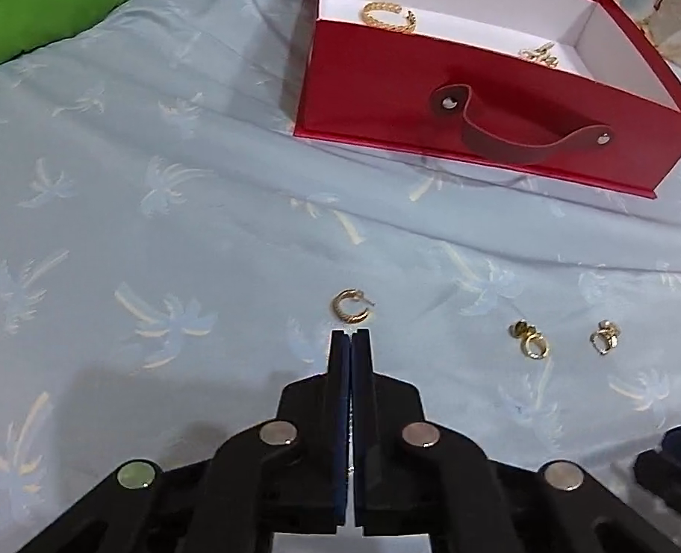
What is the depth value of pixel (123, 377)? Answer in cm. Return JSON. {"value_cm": 18.3}
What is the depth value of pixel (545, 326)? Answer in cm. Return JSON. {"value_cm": 23.9}
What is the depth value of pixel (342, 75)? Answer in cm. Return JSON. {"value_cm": 27.1}
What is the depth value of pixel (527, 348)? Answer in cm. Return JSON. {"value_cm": 22.7}
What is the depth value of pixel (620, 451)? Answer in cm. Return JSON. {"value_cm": 19.6}
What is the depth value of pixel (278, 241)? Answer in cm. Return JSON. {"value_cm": 24.3}
